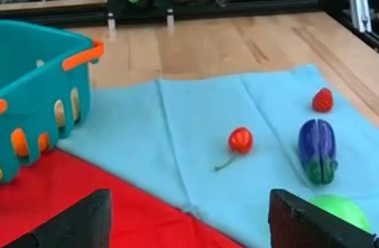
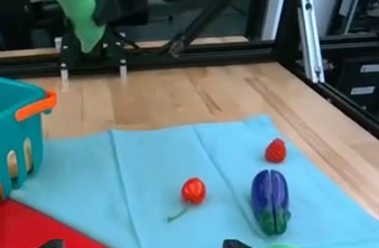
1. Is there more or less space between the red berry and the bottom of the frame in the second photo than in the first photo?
Less.
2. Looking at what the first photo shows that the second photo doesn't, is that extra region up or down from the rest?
Down.
